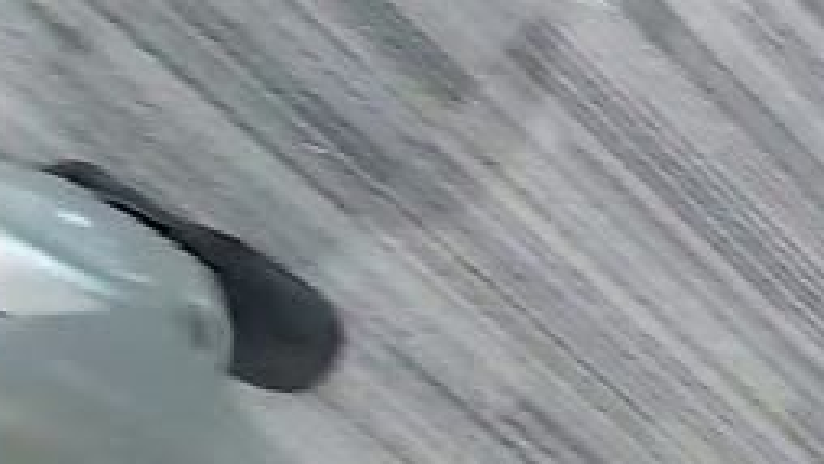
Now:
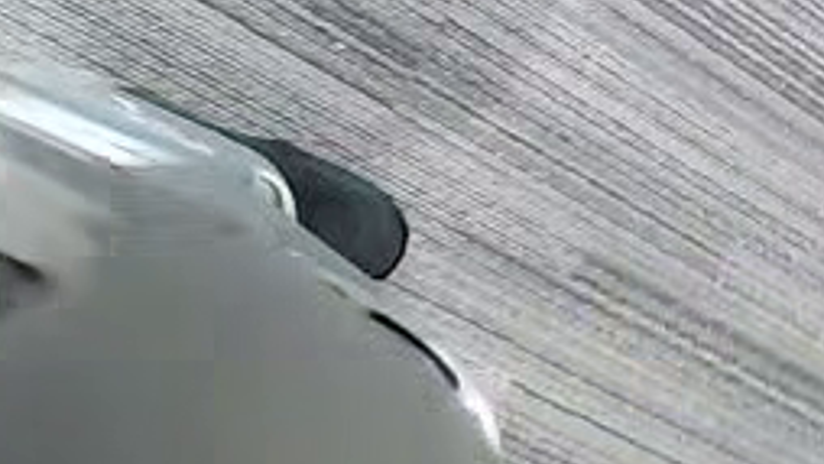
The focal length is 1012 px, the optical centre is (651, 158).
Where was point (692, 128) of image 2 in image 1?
[648, 288]
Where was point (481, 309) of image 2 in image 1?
[401, 436]
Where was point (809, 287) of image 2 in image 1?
out of view
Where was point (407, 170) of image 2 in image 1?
[356, 282]
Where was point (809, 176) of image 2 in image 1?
[754, 356]
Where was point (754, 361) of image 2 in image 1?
out of view
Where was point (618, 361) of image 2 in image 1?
out of view
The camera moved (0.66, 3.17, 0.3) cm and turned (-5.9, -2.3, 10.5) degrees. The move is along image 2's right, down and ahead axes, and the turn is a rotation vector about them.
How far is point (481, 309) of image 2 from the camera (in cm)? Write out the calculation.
In image 1: (401, 436)
Lens distortion: small
Without the rotation = (401, 436) rotated by (5.9, 2.3, -10.5) degrees = (493, 361)
Parallax in y = 361 − 309 = 52 px
Pixels from centre = 361 − 158 = 203 px
Depth = (focal length × move down − pixels from centre × move ahead) ÷ parallax = (1012 × 3.17 − 203 × 0.3) ÷ 52 = (3208.04 − 60.9) ÷ 52 = 3147.14 ÷ 52 = 60.5 cm
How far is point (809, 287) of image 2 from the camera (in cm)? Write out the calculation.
In image 1: out of view, so can't triangulate
Estimated depth ≈ 65.4 cm
